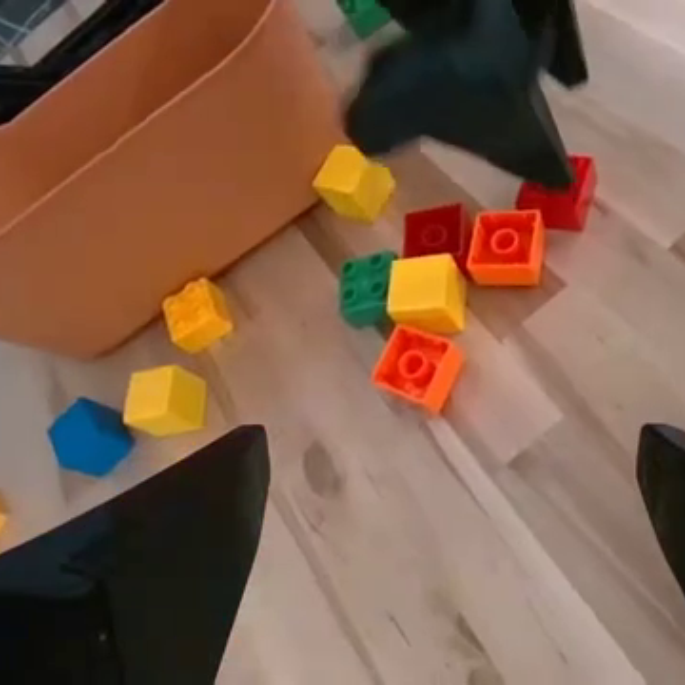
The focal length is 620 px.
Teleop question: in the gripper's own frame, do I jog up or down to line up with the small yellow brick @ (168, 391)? Down
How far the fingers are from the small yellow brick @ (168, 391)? 26.1 cm
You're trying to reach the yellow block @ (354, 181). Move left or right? Left
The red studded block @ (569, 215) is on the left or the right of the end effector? Right
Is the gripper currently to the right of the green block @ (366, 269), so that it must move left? Yes
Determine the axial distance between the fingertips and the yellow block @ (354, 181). 25.5 cm
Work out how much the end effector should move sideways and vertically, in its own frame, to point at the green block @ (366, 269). Left by 3.0 cm; down by 2.3 cm
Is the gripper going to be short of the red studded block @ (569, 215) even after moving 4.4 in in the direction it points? Yes
